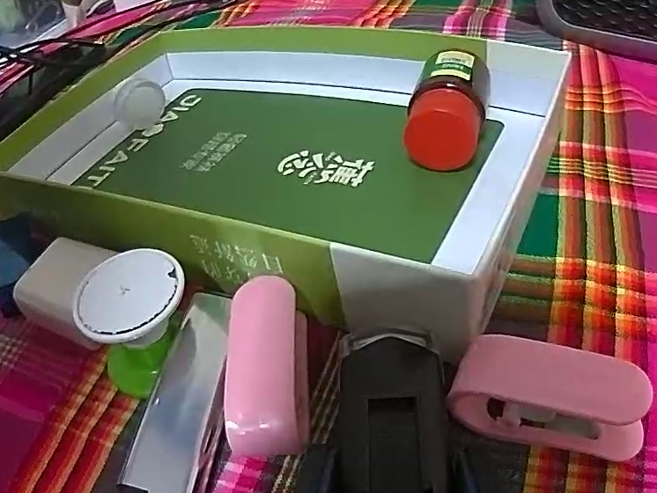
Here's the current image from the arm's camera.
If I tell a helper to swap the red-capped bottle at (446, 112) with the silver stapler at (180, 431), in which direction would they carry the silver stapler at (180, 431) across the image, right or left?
Right.
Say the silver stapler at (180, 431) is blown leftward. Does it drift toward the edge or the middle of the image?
The edge.
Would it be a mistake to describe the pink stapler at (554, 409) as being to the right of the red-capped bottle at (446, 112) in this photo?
No.
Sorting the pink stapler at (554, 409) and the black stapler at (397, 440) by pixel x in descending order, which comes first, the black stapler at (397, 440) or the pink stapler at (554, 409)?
The pink stapler.
